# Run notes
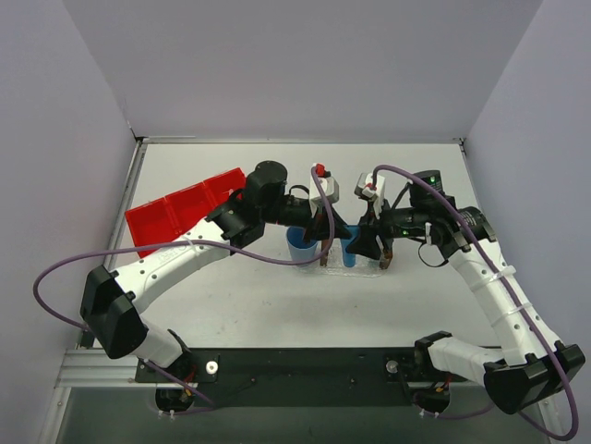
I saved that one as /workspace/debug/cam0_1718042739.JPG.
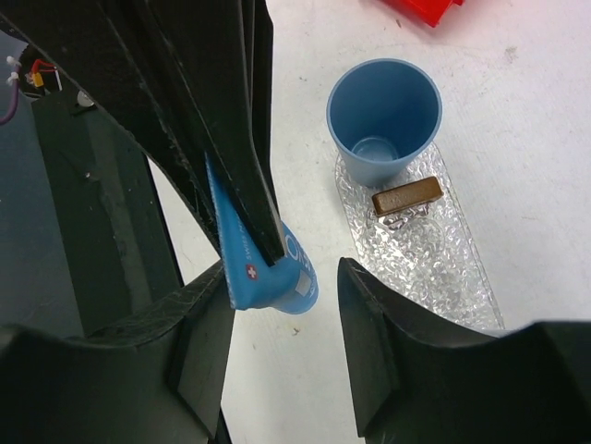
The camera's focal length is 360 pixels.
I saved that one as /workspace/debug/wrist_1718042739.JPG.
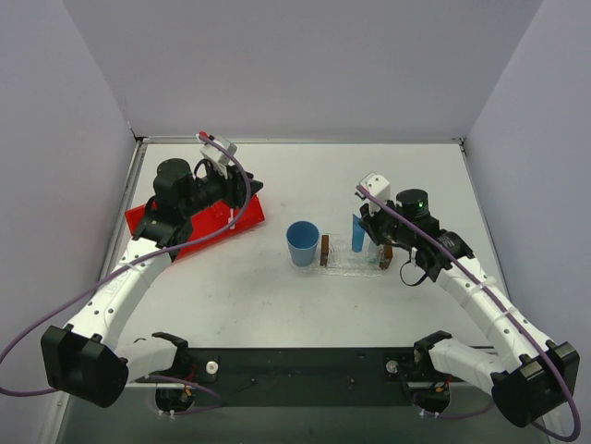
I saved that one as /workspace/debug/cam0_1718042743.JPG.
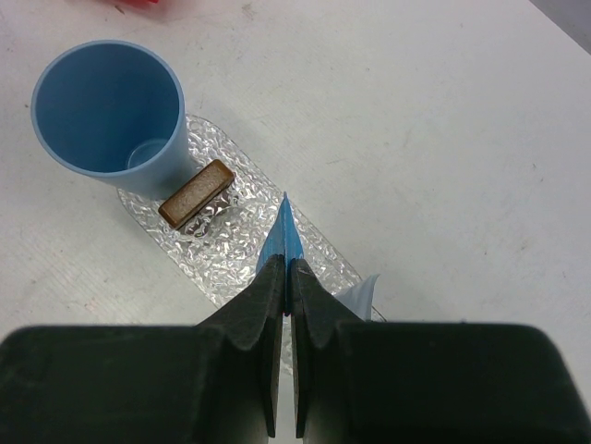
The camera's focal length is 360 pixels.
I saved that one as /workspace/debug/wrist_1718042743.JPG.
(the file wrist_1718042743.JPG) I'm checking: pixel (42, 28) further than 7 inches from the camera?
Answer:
yes
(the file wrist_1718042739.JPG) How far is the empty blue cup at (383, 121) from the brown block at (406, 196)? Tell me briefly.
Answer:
That's roughly 3.7 inches.
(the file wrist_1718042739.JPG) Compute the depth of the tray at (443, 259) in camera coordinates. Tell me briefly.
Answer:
I'd say 14.8 inches.
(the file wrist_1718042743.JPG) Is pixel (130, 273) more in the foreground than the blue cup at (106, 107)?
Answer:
no
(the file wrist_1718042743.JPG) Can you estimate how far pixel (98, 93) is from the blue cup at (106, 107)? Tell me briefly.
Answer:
It comes to 0.7 inches.
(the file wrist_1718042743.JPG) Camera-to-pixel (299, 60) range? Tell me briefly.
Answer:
Maybe 14.9 inches.
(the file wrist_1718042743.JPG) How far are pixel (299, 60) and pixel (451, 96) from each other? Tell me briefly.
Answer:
Somewhere around 6.7 inches.
